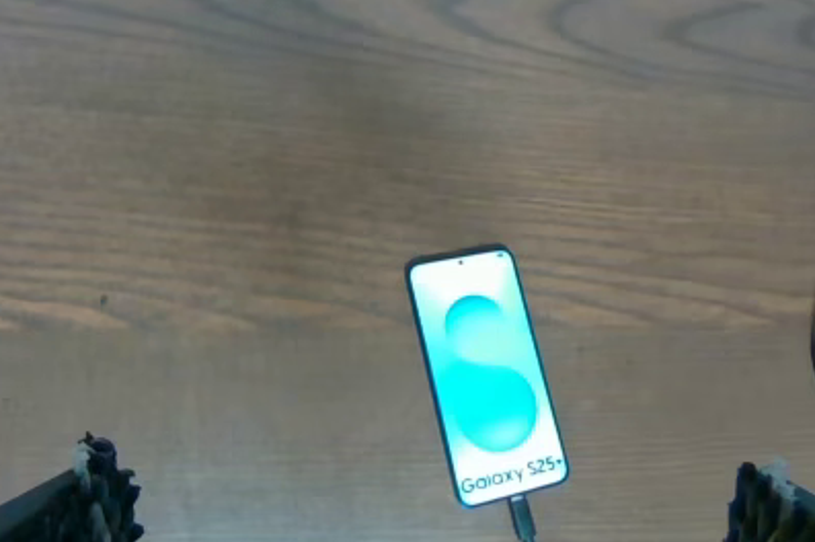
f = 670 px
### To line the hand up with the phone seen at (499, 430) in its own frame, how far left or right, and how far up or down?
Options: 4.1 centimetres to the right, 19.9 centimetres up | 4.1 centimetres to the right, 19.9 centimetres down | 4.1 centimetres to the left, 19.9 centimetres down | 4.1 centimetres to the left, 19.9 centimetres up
4.1 centimetres to the right, 19.9 centimetres down

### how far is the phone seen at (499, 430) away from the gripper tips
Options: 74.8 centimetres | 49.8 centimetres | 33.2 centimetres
33.2 centimetres

